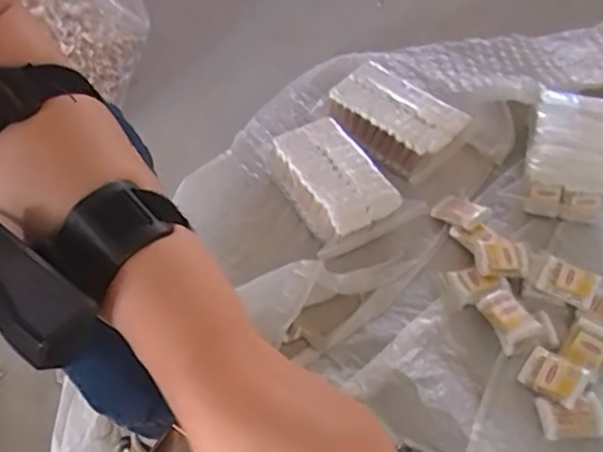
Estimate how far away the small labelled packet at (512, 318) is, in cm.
84.4
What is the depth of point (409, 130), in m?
0.999
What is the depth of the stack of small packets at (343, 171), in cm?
96.1
